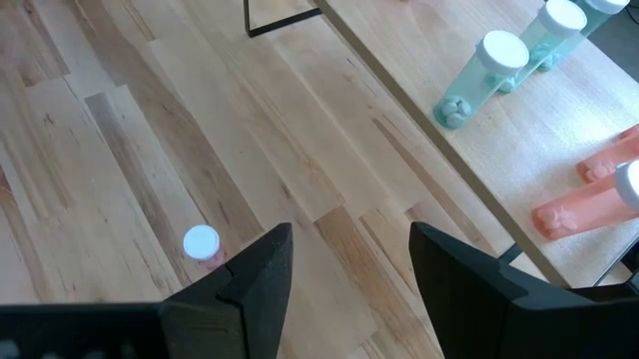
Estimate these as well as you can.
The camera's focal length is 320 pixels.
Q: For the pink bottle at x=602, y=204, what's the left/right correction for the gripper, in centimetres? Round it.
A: 13 right
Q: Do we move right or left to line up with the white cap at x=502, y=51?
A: right
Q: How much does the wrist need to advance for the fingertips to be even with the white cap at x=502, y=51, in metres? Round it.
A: 0.08
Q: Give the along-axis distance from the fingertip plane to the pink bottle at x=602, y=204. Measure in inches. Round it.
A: 2
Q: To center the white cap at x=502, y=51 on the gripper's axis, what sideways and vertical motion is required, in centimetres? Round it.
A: 8 right and 6 up
